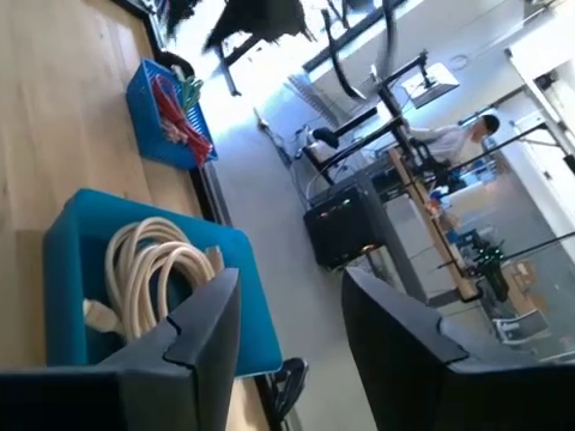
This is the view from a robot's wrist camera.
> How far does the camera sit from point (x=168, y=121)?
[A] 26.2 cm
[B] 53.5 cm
B
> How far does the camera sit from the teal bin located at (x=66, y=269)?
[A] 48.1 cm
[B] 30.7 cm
B
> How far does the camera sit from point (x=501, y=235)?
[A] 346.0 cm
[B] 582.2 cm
A
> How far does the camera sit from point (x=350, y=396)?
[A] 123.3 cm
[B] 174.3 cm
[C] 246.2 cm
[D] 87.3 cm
C
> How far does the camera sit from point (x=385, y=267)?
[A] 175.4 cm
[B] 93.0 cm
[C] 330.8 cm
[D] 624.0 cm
C
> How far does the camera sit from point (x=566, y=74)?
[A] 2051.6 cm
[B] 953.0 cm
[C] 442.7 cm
C
